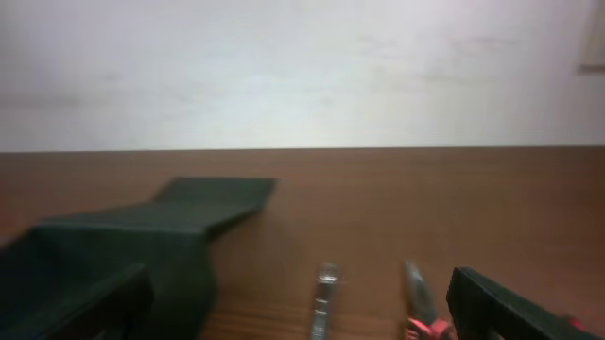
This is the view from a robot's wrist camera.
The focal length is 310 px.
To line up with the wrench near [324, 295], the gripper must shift right.
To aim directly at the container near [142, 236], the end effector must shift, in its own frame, down.
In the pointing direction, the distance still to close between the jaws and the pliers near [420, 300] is 13 centimeters.
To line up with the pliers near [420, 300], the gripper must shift right.
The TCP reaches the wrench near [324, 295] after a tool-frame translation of 2 centimeters right, 17 centimeters down and 16 centimeters forward.
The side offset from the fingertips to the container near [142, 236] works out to 16 centimeters left.
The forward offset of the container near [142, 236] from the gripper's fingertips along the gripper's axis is 17 centimeters.
